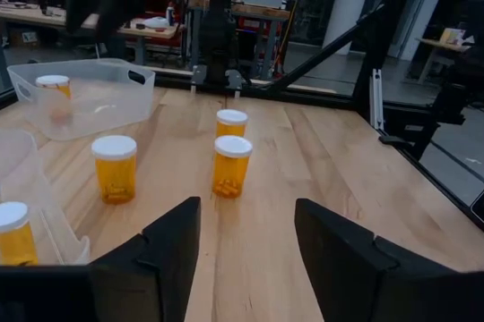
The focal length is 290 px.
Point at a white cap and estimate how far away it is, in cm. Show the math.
Position in the image: (113, 148)
Edges: (91, 148), (136, 148)
Apparent size = 136 − 91 = 45 px
Real size ≈ 4.4 cm
Depth = focal length × real size ÷ apparent size = 290 × 4.4 ÷ 45 = 28.4 cm
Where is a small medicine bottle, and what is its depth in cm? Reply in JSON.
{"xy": [5, 218], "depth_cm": 20.4}
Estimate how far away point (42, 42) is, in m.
3.470
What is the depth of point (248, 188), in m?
0.381
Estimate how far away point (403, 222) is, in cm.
35.8
